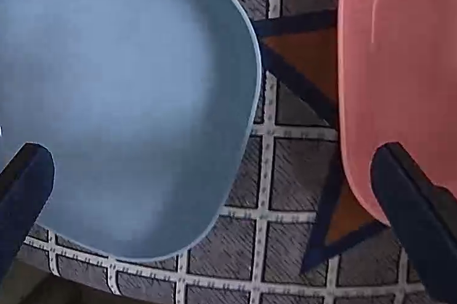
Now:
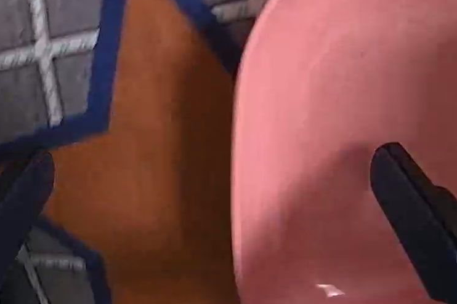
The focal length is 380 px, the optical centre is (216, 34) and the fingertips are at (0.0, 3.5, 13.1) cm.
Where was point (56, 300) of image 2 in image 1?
[286, 179]
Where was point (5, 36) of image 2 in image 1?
out of view
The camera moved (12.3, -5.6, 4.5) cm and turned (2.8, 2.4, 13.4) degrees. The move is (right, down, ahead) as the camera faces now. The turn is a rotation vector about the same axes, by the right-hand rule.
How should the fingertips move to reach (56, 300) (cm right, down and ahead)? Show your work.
Match in image 1: (286, 179)
Lens distortion: too large to triangulate
Depth by eye ~ 13.9 cm
Right of the camera ~ -7.8 cm
Down from the camera ~ 13.0 cm
From the fingertips = (right, down, depth) - fingertips = (-7.8, 13.0, 13.9) - (0.0, 3.5, 13.1) = (-7.8, 9.5, 0.8) cm
Is that point where the fingertips would close? no
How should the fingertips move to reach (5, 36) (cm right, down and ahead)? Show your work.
Match in image 1: out of view, so can't triangulate
Depth by eye ~ 14.4 cm
Right of the camera ~ -9.0 cm
Down from the camera ~ 0.1 cm
From the fingertips = (right, down, depth) - fingertips = (-9.0, 0.1, 14.4) - (0.0, 3.5, 13.1) = (-9.0, -3.4, 1.3) cm
Is that point where the fingertips would close? no
